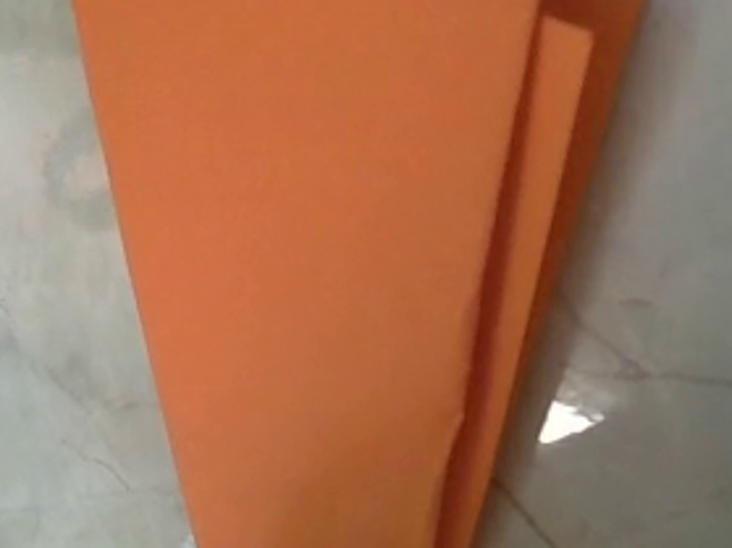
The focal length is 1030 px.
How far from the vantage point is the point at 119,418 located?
0.293 feet

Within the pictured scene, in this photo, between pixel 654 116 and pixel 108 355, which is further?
pixel 108 355

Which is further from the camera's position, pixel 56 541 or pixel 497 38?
pixel 56 541

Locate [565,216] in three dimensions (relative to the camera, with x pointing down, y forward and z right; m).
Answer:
(-0.003, 0.060, 0.011)

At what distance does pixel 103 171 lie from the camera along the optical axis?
0.273 ft

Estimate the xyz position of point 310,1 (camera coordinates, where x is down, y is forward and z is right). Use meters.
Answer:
(-0.016, 0.065, -0.004)

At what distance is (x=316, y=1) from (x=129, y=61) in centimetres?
1.6

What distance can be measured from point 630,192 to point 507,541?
0.94 inches

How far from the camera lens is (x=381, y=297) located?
67mm

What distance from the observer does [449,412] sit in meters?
0.07

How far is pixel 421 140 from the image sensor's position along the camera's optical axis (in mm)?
63

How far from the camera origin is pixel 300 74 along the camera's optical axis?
66 mm

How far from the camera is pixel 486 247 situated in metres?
0.06

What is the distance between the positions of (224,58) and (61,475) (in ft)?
0.16

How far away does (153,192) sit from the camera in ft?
0.25

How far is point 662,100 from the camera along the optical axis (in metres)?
0.06

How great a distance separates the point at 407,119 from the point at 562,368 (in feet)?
0.06

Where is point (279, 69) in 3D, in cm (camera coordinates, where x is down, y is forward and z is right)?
(-1.3, 6.7, -0.6)

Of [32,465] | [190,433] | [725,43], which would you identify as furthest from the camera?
[32,465]

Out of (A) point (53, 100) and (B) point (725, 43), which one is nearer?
(B) point (725, 43)

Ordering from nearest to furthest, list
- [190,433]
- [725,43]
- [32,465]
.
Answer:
[725,43], [190,433], [32,465]
